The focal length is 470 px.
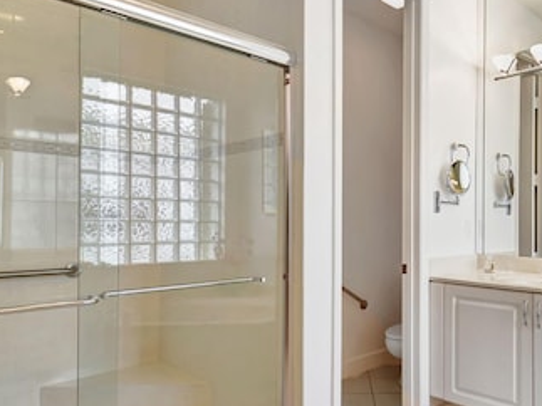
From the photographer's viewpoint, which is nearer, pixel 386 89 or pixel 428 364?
pixel 428 364

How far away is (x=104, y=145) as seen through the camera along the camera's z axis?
2055mm

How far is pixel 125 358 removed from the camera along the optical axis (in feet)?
6.22

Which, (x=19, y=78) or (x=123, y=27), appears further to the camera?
(x=19, y=78)

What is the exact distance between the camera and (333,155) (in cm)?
202

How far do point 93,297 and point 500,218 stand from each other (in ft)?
7.04

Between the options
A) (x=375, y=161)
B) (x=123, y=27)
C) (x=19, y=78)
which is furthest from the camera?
(x=375, y=161)

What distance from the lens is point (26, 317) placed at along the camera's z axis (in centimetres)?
230

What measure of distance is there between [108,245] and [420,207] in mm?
1453

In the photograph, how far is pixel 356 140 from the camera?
3.63 meters

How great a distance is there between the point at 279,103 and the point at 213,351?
1.12 meters

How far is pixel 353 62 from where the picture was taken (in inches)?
144

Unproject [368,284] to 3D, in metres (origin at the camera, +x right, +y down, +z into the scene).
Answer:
(0.78, 0.65, 3.63)

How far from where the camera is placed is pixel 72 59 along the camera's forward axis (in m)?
2.16

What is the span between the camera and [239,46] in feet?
6.47

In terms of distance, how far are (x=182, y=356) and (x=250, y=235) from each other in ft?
2.06

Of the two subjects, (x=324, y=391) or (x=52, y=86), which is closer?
(x=324, y=391)

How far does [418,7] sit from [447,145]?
719 millimetres

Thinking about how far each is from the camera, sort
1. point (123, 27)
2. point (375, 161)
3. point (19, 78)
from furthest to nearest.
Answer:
point (375, 161), point (19, 78), point (123, 27)

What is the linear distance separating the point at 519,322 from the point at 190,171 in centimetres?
165

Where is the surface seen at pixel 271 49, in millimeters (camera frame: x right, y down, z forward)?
(21, -602, 1989)

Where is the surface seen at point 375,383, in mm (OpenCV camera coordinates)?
(756, 1313, 3222)

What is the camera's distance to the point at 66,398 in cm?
214
